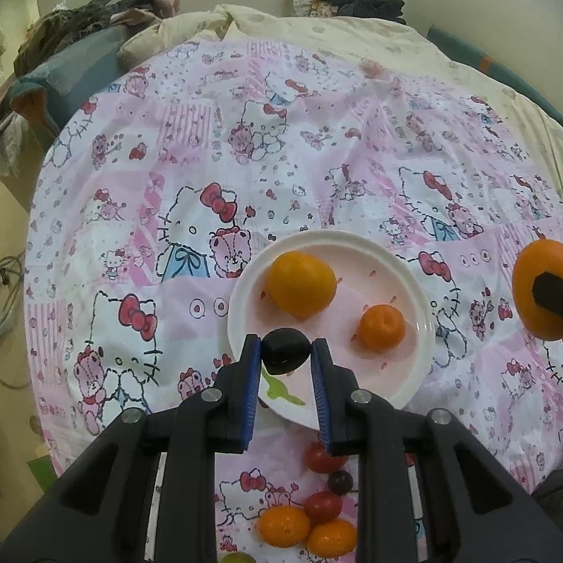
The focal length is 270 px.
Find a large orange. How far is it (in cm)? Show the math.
Pixel: (301, 282)
Opposite edges: (269, 267), (331, 300)
Size in pixels = sqrt((331 - 269)^2 + (300 - 267)^2) = 70 px
Real size: about 6.1 cm
Distance = focal length * real size / size in pixels = 270 * 6.1 / 70 = 23.5 cm
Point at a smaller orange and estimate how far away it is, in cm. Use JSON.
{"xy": [383, 325], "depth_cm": 22.8}
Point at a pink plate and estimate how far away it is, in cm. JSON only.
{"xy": [370, 276], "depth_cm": 28.0}
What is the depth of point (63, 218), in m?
0.251
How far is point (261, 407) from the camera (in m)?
0.206
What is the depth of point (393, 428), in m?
0.062
